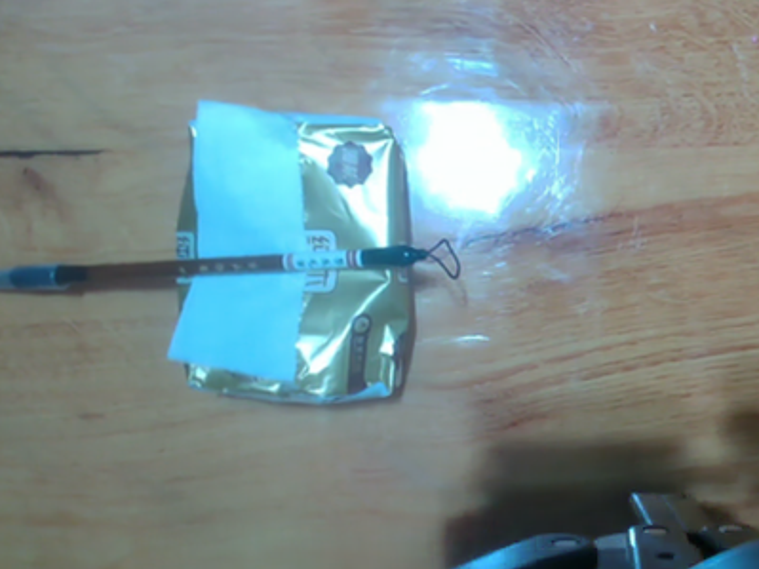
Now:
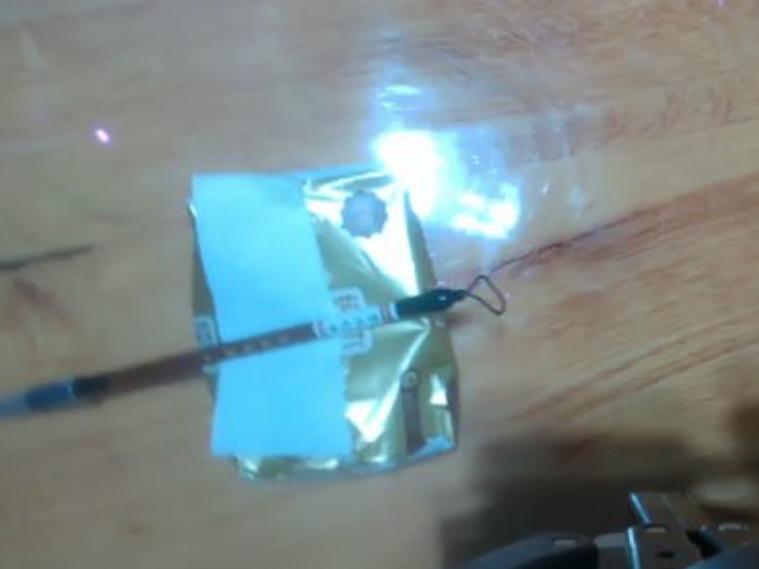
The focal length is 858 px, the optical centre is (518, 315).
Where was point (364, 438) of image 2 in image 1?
[308, 369]
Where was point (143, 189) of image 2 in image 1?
[156, 105]
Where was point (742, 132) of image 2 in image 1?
[727, 155]
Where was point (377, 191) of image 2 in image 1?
[366, 145]
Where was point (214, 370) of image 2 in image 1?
[186, 281]
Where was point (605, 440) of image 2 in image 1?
[543, 421]
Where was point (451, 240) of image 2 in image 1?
[434, 207]
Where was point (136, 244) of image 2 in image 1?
[139, 155]
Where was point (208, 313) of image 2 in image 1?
[190, 229]
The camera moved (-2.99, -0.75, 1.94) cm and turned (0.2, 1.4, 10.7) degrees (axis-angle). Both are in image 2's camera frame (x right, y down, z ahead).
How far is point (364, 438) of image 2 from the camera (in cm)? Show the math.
Same point in image 1: (308, 369)
Lens distortion: small
Without the rotation = (308, 369) rotated by (-0.2, -1.4, -10.7) degrees = (300, 413)
Parallax in x = 300 - 364 = -64 px
Pixels from centre = 300 - 518 = -218 px
Depth = (focal length × move right - pixels from centre × move ahead) / parallax = (858 × (-2.99) - (-218) × 1.94) / (-64) = (-2565.42 - (-422.92)) / (-64) = -2142.5 / (-64) = 33.5 cm
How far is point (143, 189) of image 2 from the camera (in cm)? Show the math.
Same point in image 1: (156, 105)
Lens distortion: small
Without the rotation = (156, 105) rotated by (-0.2, -1.4, -10.7) degrees = (98, 179)
Parallax in x = 98 - 143 = -45 px
Pixels from centre = 98 - 518 = -420 px
Depth = (focal length × move right - pixels from centre × move ahead) / parallax = (858 × (-2.99) - (-420) × 1.94) / (-45) = (-2565.42 - (-814.8)) / (-45) = -1750.62 / (-45) = 38.9 cm
